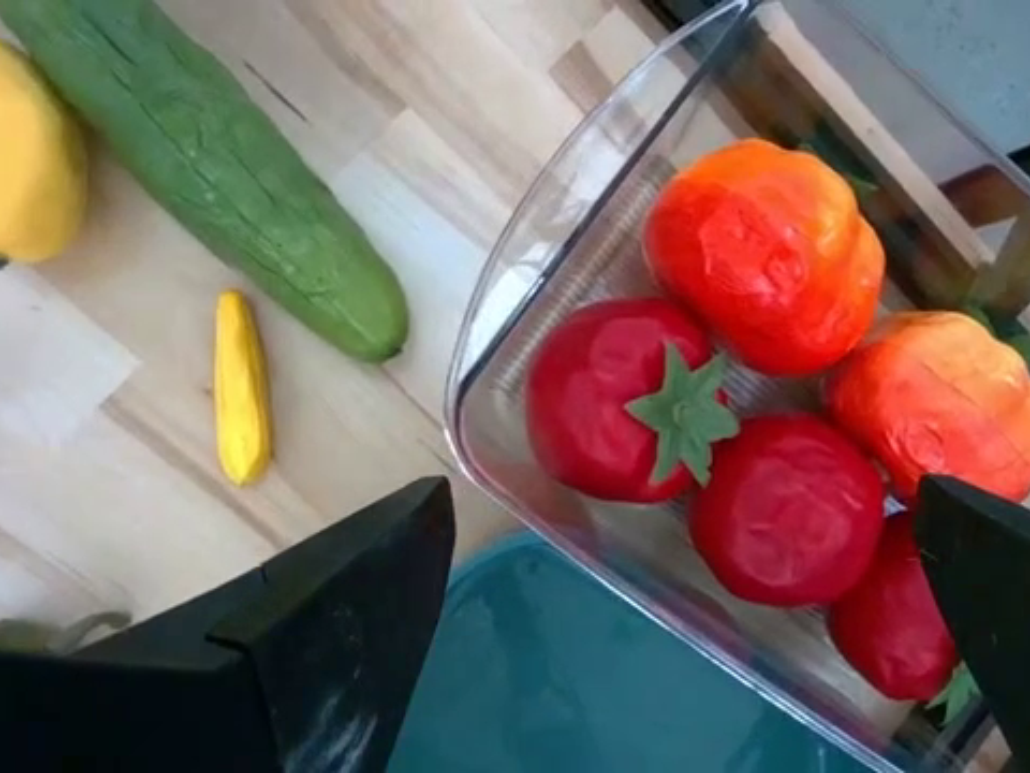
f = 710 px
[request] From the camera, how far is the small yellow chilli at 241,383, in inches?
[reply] Its depth is about 9.3 inches.
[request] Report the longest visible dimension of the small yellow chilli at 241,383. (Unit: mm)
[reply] Around 67 millimeters, longest side.
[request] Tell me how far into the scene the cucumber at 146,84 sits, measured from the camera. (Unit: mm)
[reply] Depth: 209 millimeters.
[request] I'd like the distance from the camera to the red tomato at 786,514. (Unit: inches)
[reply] Around 8.9 inches.
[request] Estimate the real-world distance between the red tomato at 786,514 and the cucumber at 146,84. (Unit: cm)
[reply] Somewhere around 23.6 centimeters.
